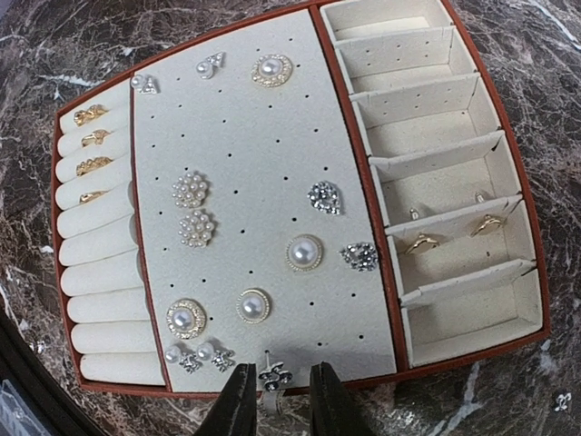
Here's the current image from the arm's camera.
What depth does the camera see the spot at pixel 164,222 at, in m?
0.115 m

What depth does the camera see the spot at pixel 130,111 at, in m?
0.127 m

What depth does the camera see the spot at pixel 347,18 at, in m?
0.118 m

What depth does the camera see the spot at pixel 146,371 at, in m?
0.113 m

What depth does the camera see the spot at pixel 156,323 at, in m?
0.113 m

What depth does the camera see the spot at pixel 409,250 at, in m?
0.101 m

